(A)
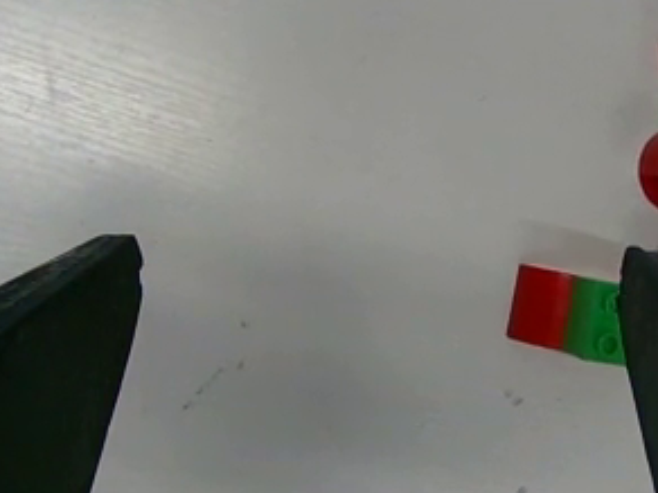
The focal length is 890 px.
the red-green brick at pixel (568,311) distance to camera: 35.1 centimeters
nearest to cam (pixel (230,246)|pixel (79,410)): Pixel (79,410)
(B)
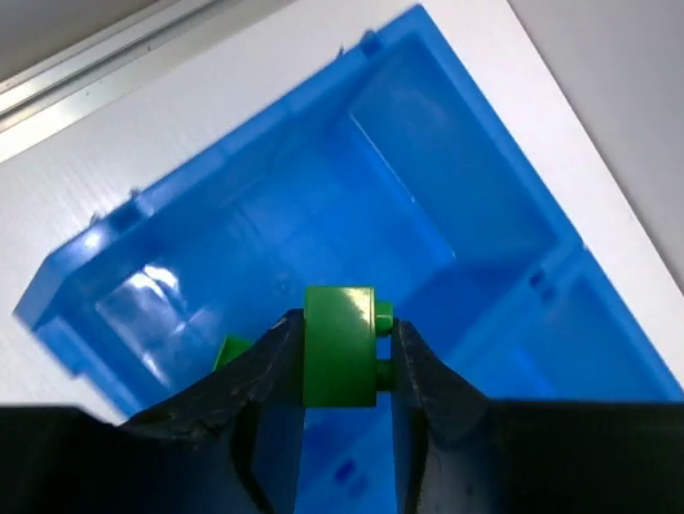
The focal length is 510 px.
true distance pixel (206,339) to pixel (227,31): 20.6 centimeters
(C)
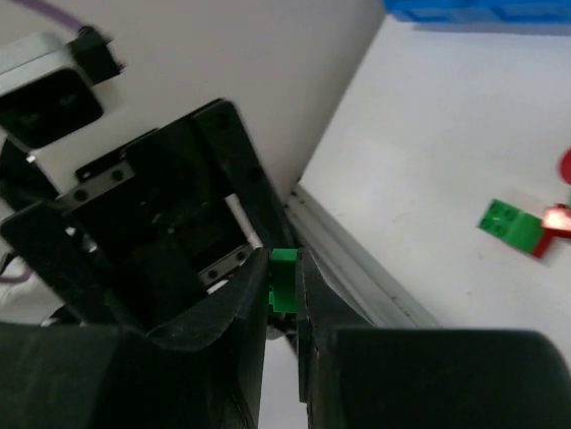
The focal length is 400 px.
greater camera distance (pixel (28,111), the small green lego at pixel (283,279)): Pixel (28,111)
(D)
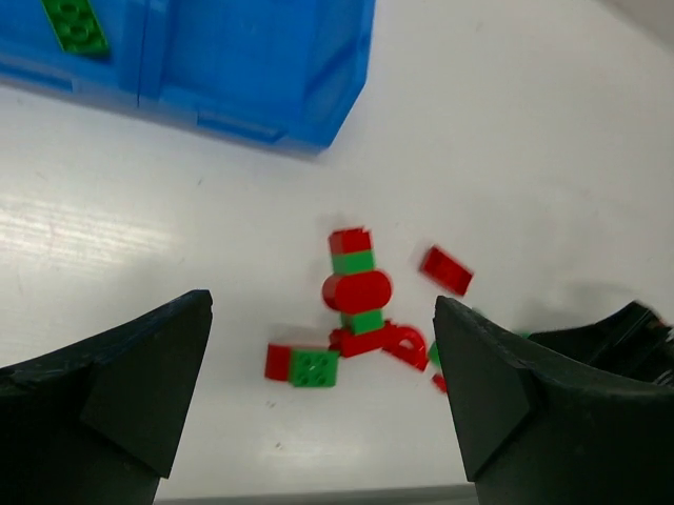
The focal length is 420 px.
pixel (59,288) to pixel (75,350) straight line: 27.6 centimeters
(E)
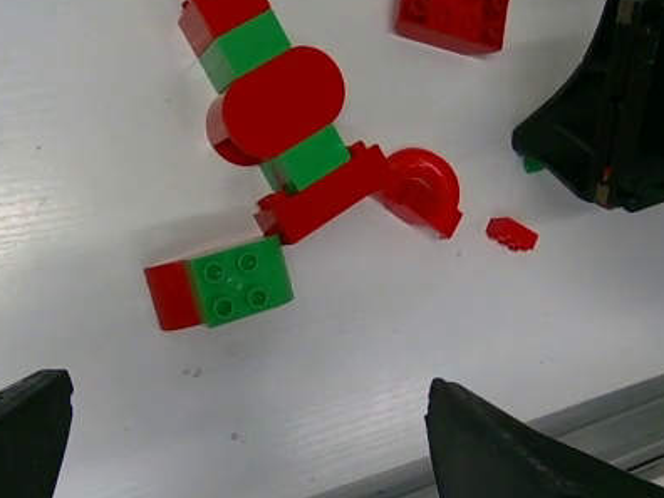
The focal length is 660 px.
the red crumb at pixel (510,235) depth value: 38.4 centimeters
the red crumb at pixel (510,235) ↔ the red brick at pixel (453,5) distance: 12.6 centimeters
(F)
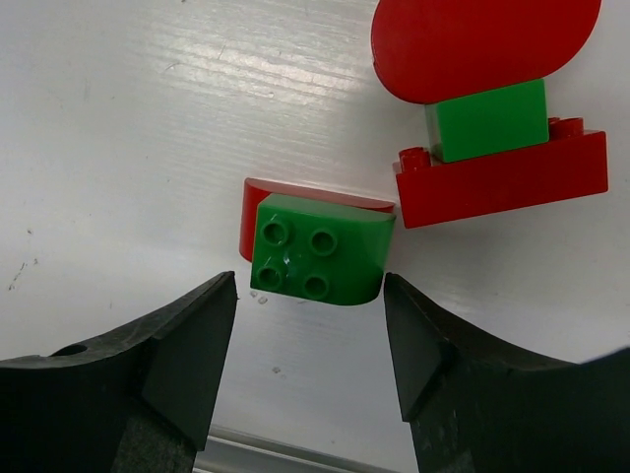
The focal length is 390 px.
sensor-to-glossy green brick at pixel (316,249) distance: 12.7 centimeters
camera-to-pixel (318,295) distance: 13.1 centimeters
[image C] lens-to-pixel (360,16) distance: 69.7 centimeters
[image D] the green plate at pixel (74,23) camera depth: 30.6 centimeters
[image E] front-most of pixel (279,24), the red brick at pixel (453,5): Pixel (279,24)
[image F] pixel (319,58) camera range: 14.6 centimeters
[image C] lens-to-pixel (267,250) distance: 14.3 centimeters
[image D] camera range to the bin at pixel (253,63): 38.2 centimeters
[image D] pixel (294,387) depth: 39.5 centimeters
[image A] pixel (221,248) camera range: 34.3 centimeters
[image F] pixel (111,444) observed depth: 6.7 centimeters
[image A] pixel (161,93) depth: 33.3 centimeters
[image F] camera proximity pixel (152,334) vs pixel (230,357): Pixel (152,334)
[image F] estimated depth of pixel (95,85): 16.0 centimeters
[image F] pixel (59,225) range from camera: 18.3 centimeters
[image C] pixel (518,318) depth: 34.9 centimeters
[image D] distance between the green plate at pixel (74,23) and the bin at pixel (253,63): 14.1 centimeters
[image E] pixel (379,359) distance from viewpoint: 36.1 centimeters
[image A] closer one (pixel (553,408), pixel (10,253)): Pixel (10,253)
